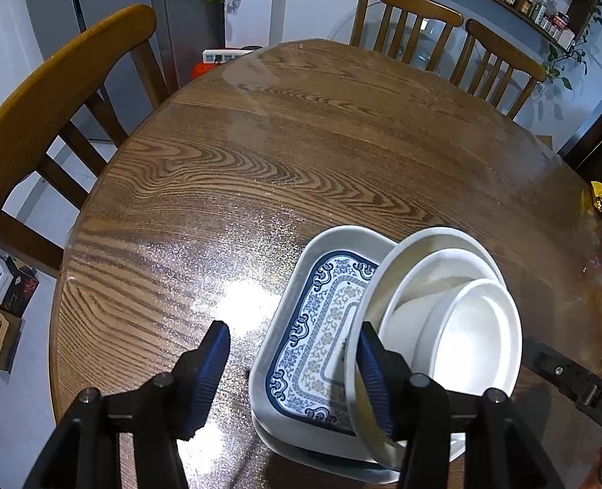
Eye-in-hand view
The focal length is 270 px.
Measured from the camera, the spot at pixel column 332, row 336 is 17.2 cm away.
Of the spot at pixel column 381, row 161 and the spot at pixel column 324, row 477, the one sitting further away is the spot at pixel column 381, row 161.
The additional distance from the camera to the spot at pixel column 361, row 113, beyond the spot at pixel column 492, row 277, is 19.8 cm.
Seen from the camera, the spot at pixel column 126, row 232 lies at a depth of 21.9 cm.
